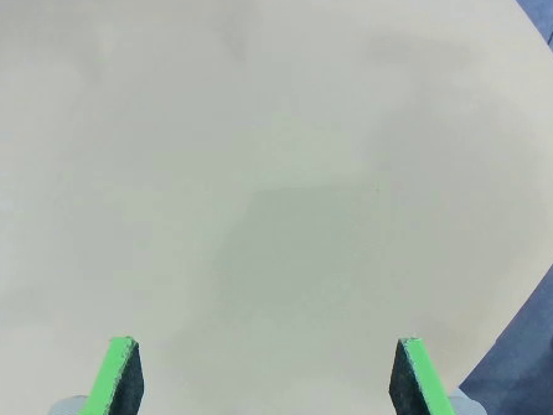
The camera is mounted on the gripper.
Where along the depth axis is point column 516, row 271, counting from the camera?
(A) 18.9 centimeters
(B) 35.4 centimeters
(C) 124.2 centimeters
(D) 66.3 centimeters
B
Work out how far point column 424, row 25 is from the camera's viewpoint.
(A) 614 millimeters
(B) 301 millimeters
B
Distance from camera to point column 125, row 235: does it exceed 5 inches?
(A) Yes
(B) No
A
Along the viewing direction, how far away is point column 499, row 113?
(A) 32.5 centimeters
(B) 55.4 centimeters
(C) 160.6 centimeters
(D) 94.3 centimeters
A
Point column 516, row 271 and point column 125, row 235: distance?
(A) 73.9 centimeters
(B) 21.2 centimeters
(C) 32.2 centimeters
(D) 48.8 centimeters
C
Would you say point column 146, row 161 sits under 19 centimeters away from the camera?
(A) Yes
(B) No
B
